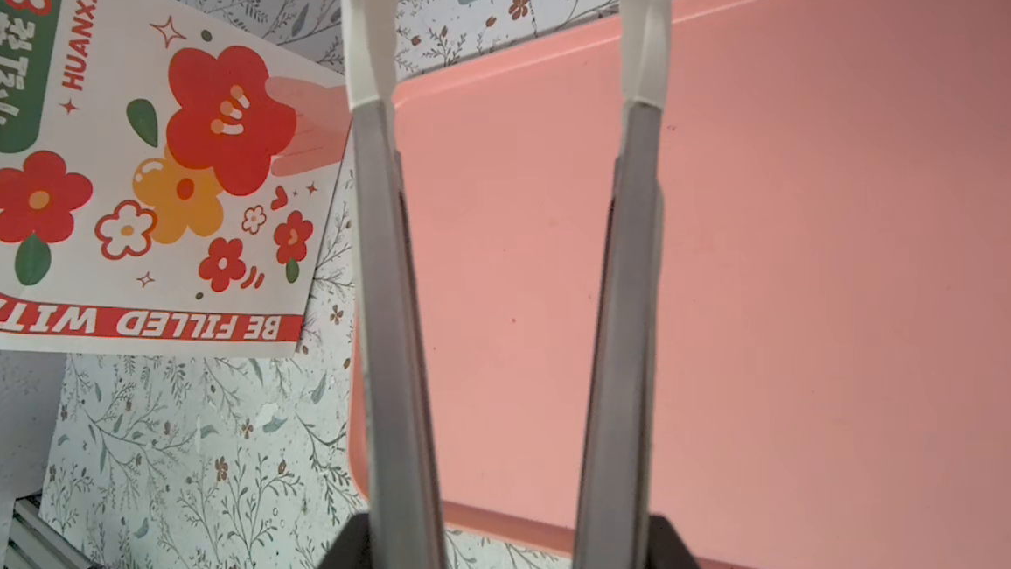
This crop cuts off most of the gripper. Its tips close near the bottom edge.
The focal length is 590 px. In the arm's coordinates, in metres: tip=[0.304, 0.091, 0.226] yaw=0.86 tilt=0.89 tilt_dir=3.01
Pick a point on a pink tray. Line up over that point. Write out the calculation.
Pink tray: pixel (887, 470)
Going straight down, the gripper lands at: (504, 549)
Offset right in the image ≈ 0.043 m
Offset up in the image ≈ -0.013 m, ignoring height (the point only appears above the landing spot because of the viewpoint)
Image right, in the arm's axes = (cos(yaw), sin(yaw)) = (cos(0.86), sin(0.86)) = (0.652, 0.758)
Image up, in the arm's axes = (-sin(yaw), cos(yaw)) = (-0.758, 0.652)
Move = offset right * image right + offset up * image up = 0.043 * (0.652, 0.758) + (-0.013) * (-0.758, 0.652) = (0.038, 0.024) m
New position = tip + move = (0.304, 0.091) + (0.038, 0.024) = (0.342, 0.115) m
Length of the move = sqrt(0.038^2 + 0.024^2) = 0.045 m
Lined up already (within 0.02 m)? 0.045 >= 0.02, so no
